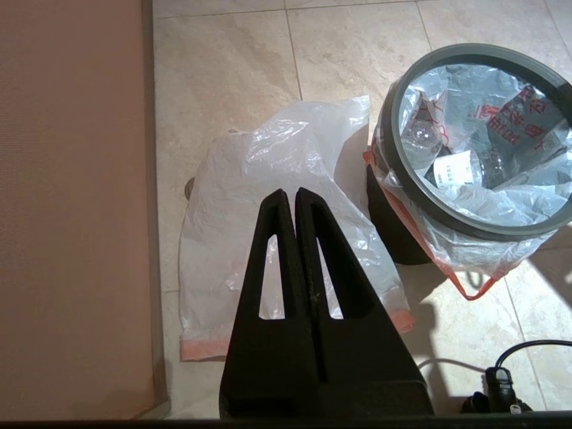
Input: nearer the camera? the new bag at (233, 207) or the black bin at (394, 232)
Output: new bag
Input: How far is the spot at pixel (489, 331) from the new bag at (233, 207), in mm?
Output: 486
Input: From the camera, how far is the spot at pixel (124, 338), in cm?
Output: 44.4
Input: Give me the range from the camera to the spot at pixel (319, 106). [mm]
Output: 634
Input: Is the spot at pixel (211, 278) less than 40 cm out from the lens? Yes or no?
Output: no
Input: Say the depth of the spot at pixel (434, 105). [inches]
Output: 20.6
